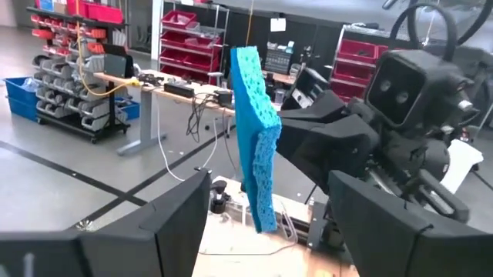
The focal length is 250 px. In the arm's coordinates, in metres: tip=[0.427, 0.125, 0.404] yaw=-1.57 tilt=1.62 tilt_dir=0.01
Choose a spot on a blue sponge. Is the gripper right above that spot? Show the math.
Blue sponge: pixel (257, 118)
Spot straight below the gripper: (271, 184)
Offset right in the picture ≈ -0.012 m
Offset up in the picture ≈ 0.000 m
Picture right, in the arm's axes = (cos(yaw), sin(yaw)) = (cos(-1.57), sin(-1.57)) = (0.001, -1.000)
Picture up, in the arm's axes = (-sin(yaw), cos(yaw)) = (1.000, 0.001)
Move = offset right * picture right + offset up * picture up = -0.012 * (0.001, -1.000) + 0.000 * (1.000, 0.001) = (0.000, 0.012) m
Target = tip + move = (0.427, 0.125) + (0.000, 0.012) = (0.427, 0.137) m
Distance to move = sqrt(0.000^2 + 0.012^2) = 0.012 m
Lined up (within 0.02 m)? 0.012 < 0.02, so yes
